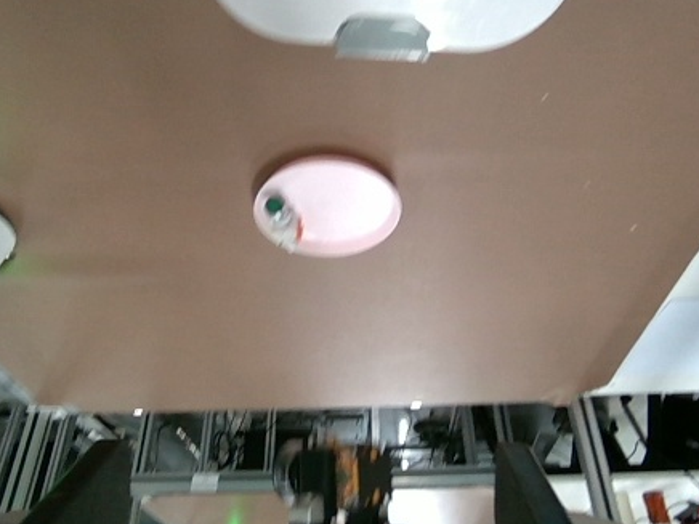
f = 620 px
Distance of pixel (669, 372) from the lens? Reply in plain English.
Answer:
The camera is separated from pixel (669, 372) by 1.247 metres.
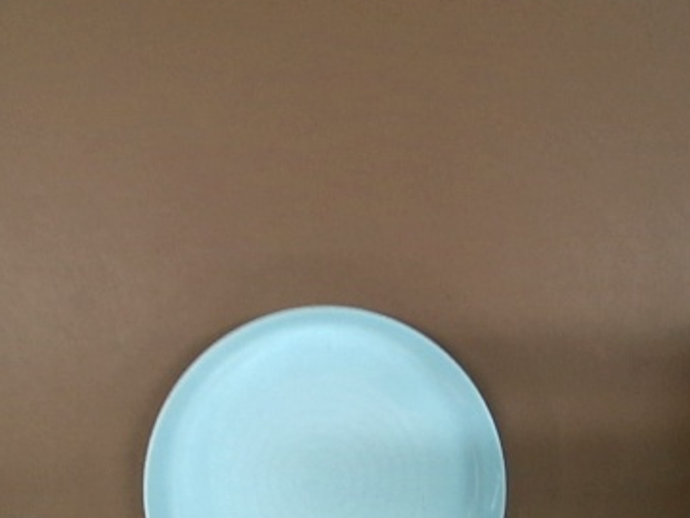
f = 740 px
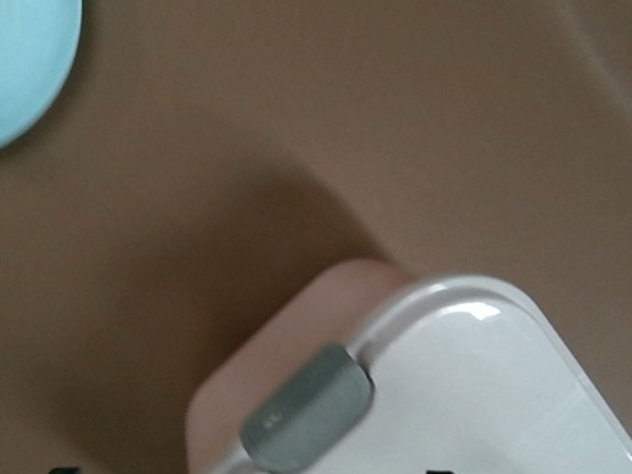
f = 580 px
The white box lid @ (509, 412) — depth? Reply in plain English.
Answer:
In this image, the depth of the white box lid @ (509, 412) is roughly 0.298 metres.
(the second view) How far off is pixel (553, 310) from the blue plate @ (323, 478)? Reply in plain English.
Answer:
The actual distance between the blue plate @ (323, 478) and pixel (553, 310) is close to 0.155 metres.
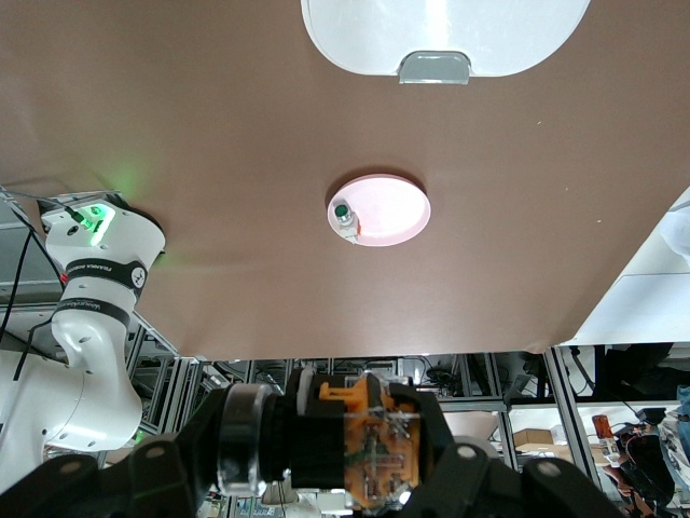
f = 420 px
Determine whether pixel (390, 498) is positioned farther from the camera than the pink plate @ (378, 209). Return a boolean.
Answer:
false
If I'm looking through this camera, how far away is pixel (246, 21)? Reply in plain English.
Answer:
Measured from the camera, pixel (246, 21) is 0.493 metres away.
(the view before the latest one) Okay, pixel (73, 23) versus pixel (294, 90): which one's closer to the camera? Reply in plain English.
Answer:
Weighing pixel (73, 23) against pixel (294, 90) for camera distance, the nearer is pixel (73, 23).
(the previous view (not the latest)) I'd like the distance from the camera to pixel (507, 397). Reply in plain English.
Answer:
The camera is separated from pixel (507, 397) by 0.295 metres.
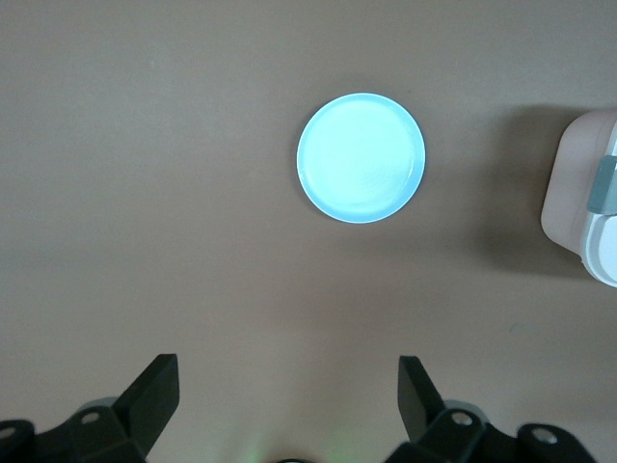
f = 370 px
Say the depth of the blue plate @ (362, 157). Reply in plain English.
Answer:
In this image, the depth of the blue plate @ (362, 157) is roughly 0.555 metres.
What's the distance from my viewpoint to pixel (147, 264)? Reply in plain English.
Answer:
Pixel (147, 264) lies at roughly 0.605 metres from the camera.
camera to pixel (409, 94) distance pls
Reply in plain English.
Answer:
From the lens, pixel (409, 94) is about 0.538 metres away.
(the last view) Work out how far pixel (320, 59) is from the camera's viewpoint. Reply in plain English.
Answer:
The image puts pixel (320, 59) at a depth of 0.527 metres.
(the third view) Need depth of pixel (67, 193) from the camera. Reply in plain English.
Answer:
Measured from the camera, pixel (67, 193) is 0.353 metres away.
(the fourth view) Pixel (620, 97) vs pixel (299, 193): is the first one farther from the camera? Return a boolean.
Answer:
false
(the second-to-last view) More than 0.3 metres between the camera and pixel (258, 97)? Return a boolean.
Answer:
true
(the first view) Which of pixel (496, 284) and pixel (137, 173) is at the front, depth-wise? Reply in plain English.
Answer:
Out of pixel (496, 284) and pixel (137, 173), closest to the camera is pixel (137, 173).
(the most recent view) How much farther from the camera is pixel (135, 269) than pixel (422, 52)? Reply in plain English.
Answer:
The camera's distance to pixel (135, 269) is greater than its distance to pixel (422, 52) by 0.083 metres.
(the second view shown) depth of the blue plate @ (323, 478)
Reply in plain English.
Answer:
From the lens, the blue plate @ (323, 478) is about 0.391 metres away.
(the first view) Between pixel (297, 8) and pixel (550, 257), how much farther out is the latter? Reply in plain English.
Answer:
The depth gap between pixel (297, 8) and the farther pixel (550, 257) is 0.500 metres.
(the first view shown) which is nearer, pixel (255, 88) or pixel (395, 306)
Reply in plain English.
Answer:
The nearer to the camera, of pixel (255, 88) and pixel (395, 306), is pixel (255, 88).
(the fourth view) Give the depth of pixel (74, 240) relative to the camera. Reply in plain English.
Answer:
The distance from the camera to pixel (74, 240) is 0.725 metres.
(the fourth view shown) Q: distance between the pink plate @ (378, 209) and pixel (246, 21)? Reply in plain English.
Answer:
From the pink plate @ (378, 209) to pixel (246, 21) it is 0.369 metres.
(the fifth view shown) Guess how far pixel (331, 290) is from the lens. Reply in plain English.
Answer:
The distance between the lens and pixel (331, 290) is 0.613 metres.
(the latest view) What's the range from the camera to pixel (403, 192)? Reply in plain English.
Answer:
The camera is separated from pixel (403, 192) by 0.560 metres.
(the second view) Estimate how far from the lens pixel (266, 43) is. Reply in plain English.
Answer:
From where the picture was taken, pixel (266, 43) is about 0.413 metres away.
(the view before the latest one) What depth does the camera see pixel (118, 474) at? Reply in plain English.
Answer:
Along the camera's viewing axis, pixel (118, 474) is 0.110 metres out.
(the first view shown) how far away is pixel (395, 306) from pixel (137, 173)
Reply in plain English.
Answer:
In the real scene, pixel (137, 173) and pixel (395, 306) are separated by 0.461 metres, point to point.
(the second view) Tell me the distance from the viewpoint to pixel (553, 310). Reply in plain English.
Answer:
The distance between the camera and pixel (553, 310) comes out to 0.411 metres.
